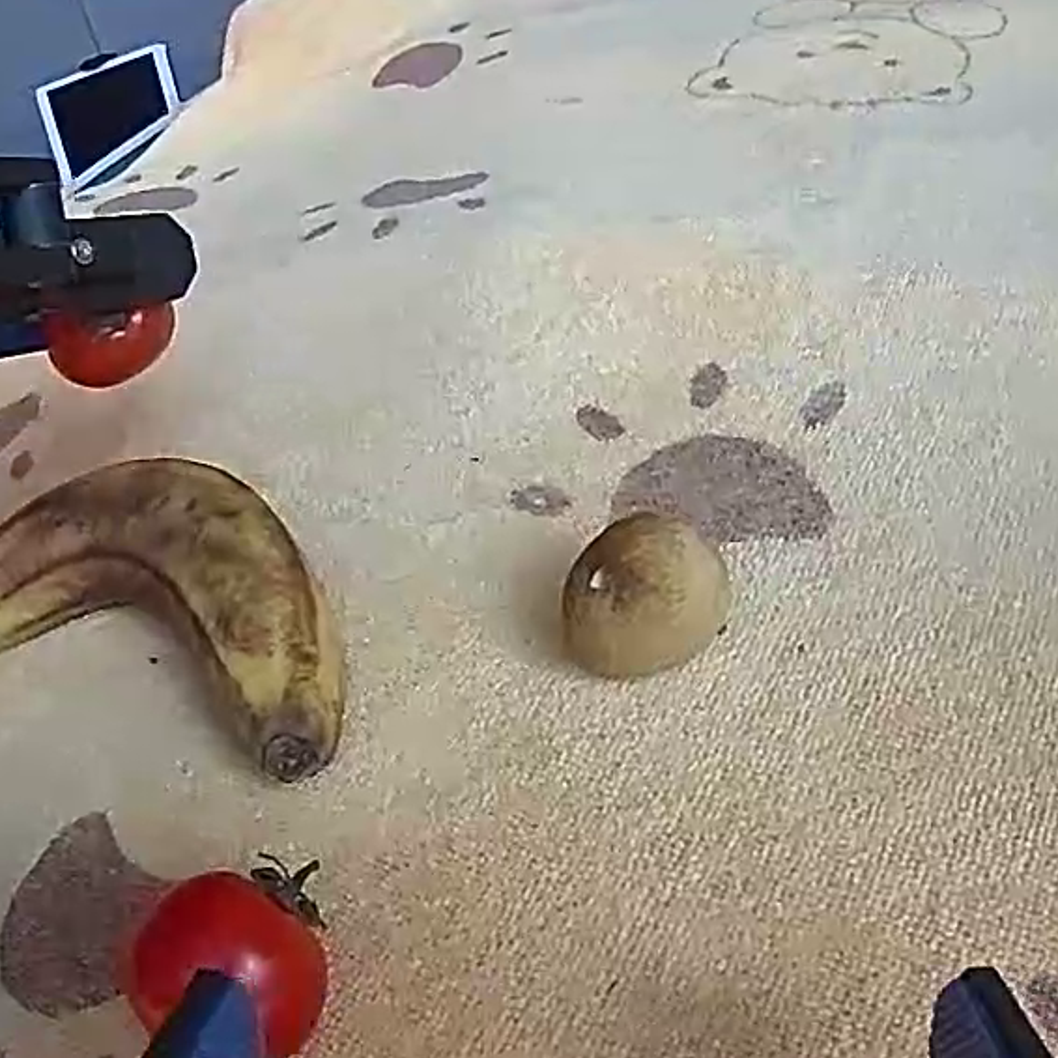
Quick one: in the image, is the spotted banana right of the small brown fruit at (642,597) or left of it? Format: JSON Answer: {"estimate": "left"}
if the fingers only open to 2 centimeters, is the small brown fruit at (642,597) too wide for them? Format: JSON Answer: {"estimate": true}
